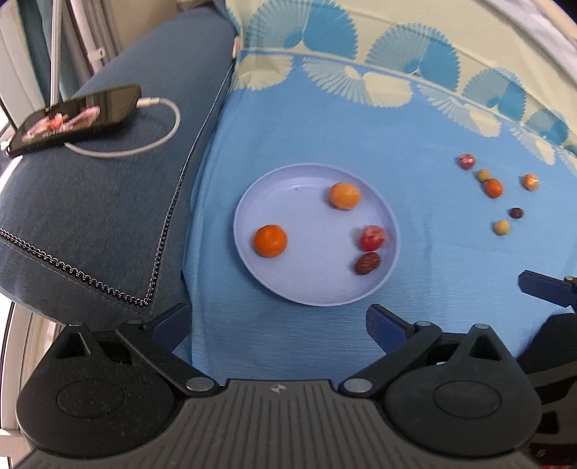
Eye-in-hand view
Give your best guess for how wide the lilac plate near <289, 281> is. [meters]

Approximately 0.198 meters.

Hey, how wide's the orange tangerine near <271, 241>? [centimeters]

About 3.9 centimeters, judging by the image.

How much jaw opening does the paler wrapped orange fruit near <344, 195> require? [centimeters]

Best guess: 4.4 centimeters.

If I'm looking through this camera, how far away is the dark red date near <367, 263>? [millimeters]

Around 294 millimeters.

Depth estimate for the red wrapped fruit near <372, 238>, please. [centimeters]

It's 30.6 centimeters away.

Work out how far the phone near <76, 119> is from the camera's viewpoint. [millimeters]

I'd say 186 millimeters.

